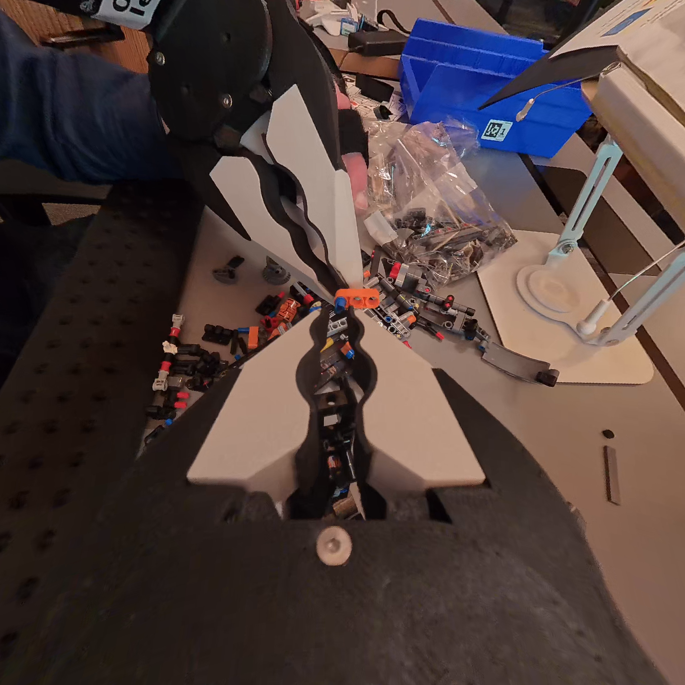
[INFO] the spot at (x=663, y=172) depth estimate: 20.5 centimeters.
[INFO] distance camera to the spot at (x=372, y=536): 5.1 centimeters.
[INFO] sensor-to-spot at (x=56, y=62) distance: 25.8 centimeters.
[INFO] the spot at (x=498, y=3) distance from lens: 307.0 centimeters.
